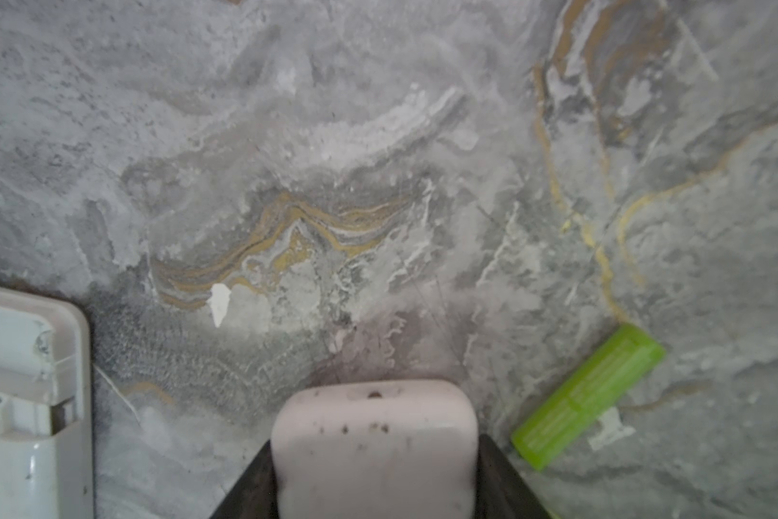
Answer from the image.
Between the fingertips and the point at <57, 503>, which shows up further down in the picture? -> the point at <57, 503>
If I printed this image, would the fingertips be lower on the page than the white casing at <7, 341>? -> yes
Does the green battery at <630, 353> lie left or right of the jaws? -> right
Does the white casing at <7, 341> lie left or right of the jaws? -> left
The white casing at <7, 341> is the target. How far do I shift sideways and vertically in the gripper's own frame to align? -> left 11.2 centimetres and up 2.6 centimetres
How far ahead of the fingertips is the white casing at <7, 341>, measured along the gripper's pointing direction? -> around 1.9 centimetres
